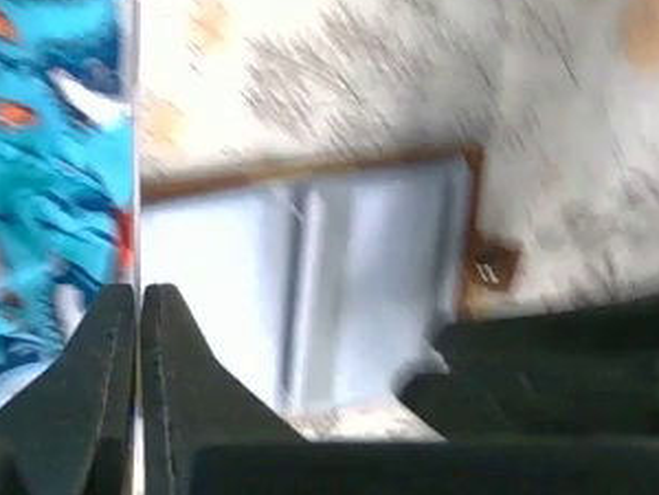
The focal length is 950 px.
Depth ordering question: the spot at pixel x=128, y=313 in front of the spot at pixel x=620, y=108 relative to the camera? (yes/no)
yes
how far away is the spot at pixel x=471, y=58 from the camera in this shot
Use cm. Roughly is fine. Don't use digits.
thirty-five centimetres
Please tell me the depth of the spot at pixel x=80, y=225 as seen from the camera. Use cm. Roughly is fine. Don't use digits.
twenty-seven centimetres
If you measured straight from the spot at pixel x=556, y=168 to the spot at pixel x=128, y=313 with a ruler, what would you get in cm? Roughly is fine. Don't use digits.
thirty centimetres
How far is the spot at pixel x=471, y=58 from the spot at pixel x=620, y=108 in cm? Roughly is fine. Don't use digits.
eight centimetres
